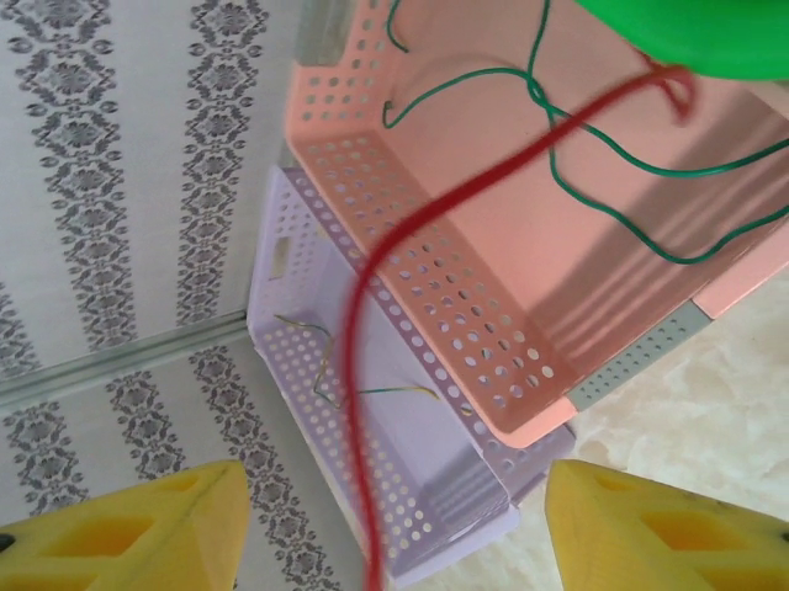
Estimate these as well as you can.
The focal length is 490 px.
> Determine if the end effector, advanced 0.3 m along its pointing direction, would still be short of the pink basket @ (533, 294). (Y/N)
N
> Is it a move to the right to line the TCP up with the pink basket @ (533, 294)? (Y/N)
Y
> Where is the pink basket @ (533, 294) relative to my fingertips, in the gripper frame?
0.096 m to the right; 0.070 m down; 0.234 m forward
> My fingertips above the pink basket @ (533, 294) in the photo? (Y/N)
N
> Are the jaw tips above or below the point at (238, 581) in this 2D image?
above
